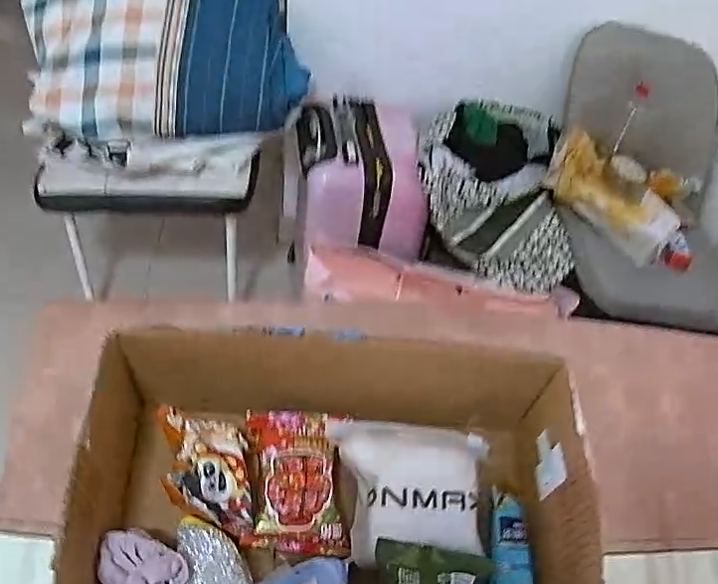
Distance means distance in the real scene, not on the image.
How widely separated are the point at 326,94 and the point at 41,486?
3.451 feet

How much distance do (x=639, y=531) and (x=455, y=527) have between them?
0.216m

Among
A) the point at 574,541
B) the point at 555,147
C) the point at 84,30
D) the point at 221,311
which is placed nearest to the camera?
the point at 574,541

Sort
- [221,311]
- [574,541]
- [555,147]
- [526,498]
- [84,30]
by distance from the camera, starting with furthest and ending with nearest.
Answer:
[555,147] → [84,30] → [221,311] → [526,498] → [574,541]

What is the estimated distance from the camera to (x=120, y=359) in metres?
0.426

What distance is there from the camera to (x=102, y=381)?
392 mm

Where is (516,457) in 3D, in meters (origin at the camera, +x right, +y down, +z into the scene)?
(0.140, 0.135, 0.503)

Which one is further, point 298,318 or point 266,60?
point 266,60

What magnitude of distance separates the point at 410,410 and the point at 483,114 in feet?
3.093

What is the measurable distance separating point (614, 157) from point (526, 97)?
0.242 m

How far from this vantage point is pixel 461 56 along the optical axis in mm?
1217

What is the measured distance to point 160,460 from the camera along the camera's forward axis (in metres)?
0.461

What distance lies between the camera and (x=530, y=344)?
59.9cm

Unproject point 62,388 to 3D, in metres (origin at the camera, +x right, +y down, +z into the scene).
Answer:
(-0.264, 0.080, 0.493)

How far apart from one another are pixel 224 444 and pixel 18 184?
1.692 meters

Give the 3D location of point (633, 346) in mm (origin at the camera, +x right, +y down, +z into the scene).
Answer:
(303, 44, 622)

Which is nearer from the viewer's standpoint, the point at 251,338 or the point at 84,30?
the point at 251,338

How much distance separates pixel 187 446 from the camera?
16.29 inches

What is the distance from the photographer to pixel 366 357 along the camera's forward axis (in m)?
0.445

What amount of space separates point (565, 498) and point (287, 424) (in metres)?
0.221

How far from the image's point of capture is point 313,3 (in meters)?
1.124

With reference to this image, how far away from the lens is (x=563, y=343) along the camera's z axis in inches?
23.88
